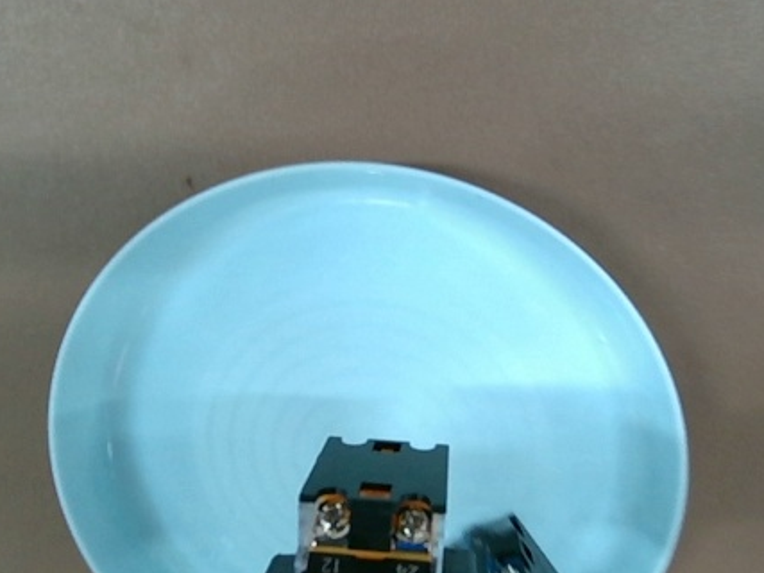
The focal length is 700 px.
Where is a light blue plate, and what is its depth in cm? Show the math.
Location: (308, 303)
Endpoints: (50, 405), (677, 402)
Apparent span = √((677 − 50)² + (405 − 402)²) = 627 px
Real span ≈ 17.5 cm
Distance from the camera = focal length × real span / apparent span = 700 × 17.5 / 627 = 19.5 cm
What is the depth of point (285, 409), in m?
0.211
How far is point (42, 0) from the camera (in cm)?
17.9
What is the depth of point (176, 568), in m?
0.230
